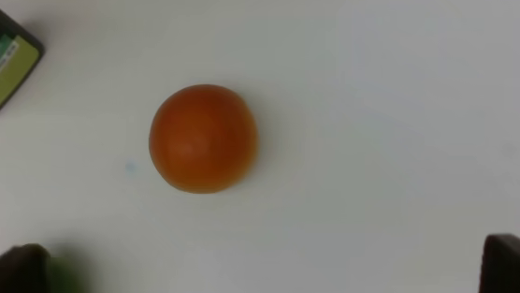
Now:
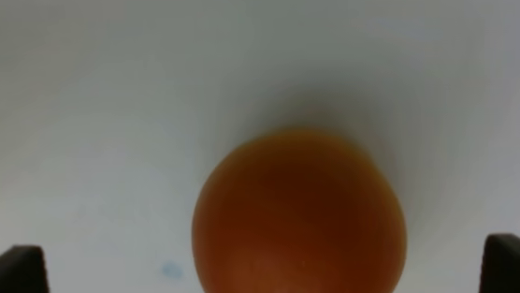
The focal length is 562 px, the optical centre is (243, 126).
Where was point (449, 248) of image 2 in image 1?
[285, 169]
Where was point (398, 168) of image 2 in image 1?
[267, 120]
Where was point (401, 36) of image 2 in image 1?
[281, 54]
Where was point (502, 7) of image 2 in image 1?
[331, 50]
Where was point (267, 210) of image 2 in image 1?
[192, 95]
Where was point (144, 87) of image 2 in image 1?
[145, 53]
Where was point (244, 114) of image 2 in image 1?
[194, 77]
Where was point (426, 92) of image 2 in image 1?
[288, 83]
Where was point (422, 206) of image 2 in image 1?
[275, 143]
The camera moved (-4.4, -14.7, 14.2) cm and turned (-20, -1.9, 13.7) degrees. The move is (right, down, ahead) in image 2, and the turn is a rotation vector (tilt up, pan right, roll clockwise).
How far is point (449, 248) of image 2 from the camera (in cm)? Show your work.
Match in image 1: (285, 169)
Lens distortion: small
Without the rotation = (285, 169) rotated by (20, 1.9, -13.7) degrees = (291, -44)
Disparity in y = -44 − 248 = -292 px
Pixels from centre = -44 − 126 = -170 px
Depth = (focal length × move down − pixels from centre × move ahead) ÷ disparity = (562 × (-14.7) − (-170) × 14.2) ÷ (-292) = (-8261.4 − (-2414)) ÷ (-292) = -5847.4 ÷ (-292) = 20.0 cm
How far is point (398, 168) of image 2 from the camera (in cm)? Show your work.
Match in image 1: (267, 120)
Lens distortion: small
Without the rotation = (267, 120) rotated by (20, 1.9, -13.7) degrees = (261, -92)
Disparity in y = -92 − 168 = -260 px
Pixels from centre = -92 − 126 = -218 px
Depth = (focal length × move down − pixels from centre × move ahead) ÷ disparity = (562 × (-14.7) − (-218) × 14.2) ÷ (-260) = (-8261.4 − (-3095.6)) ÷ (-260) = -5165.8 ÷ (-260) = 19.9 cm
